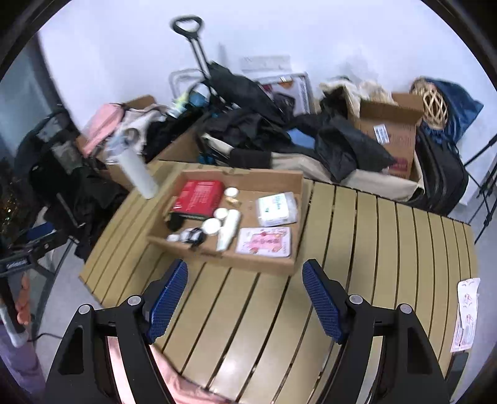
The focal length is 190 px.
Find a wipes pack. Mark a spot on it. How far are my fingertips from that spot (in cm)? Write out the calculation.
Where the fingertips would meet: pixel (246, 263), depth: about 12.9 cm
Wipes pack: pixel (276, 207), depth: about 38.8 cm
Ahead = object depth - fingertip depth = 38.8 - 12.9 = 25.9 cm
Right of the fingertips: about 6.4 cm
Down from the fingertips: about -4.1 cm
Straight-line distance = sqrt(ahead^2 + right^2 + down^2) = sqrt(25.9^2 + 6.4^2 + (-4.1)^2) = 27.0 cm
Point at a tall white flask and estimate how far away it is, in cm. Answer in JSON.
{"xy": [137, 174], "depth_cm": 48.4}
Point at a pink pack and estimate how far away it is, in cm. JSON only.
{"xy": [264, 241], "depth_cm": 37.3}
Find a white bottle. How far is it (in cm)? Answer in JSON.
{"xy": [230, 228], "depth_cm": 40.6}
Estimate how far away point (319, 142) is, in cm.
44.6
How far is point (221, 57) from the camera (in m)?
0.74
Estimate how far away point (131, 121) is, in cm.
68.0
